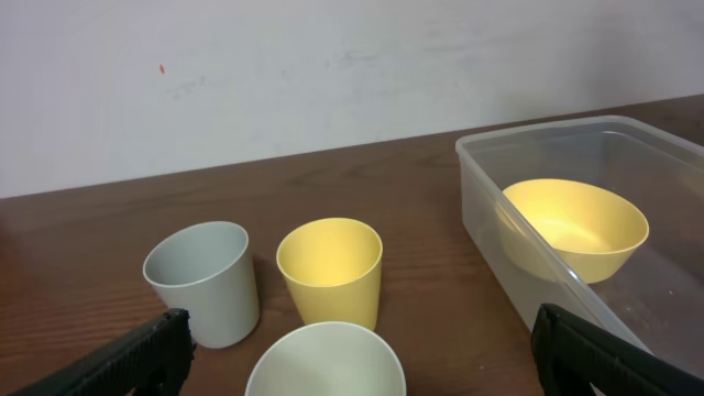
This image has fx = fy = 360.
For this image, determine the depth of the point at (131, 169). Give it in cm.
Roughly 57.4cm
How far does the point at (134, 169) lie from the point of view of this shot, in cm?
Roughly 57.5cm
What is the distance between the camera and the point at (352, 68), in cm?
Roughly 53.2cm
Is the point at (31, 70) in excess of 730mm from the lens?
No
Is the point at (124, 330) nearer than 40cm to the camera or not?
Yes
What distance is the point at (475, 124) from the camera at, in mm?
Roughly 603mm
